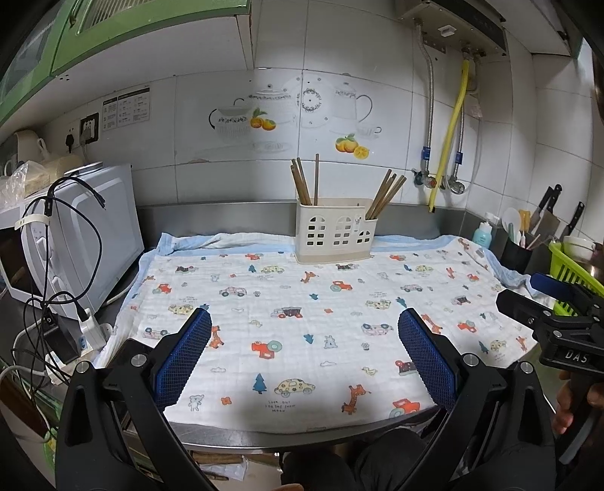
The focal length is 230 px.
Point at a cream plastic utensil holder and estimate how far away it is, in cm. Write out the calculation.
Location: (334, 230)
Endpoints: (336, 198), (336, 262)
Apparent size = 262 - 198 = 64 px
Physical size ≈ 15.4 cm
Depth = focal length × physical size / apparent size = 230 × 15.4 / 64 = 55.3 cm
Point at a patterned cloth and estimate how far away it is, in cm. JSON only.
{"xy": [305, 350], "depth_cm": 32.1}
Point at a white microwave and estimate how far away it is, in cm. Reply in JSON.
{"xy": [110, 222], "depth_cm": 36.0}
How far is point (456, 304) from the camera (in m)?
0.412
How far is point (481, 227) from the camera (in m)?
0.592
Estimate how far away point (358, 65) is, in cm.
47.9
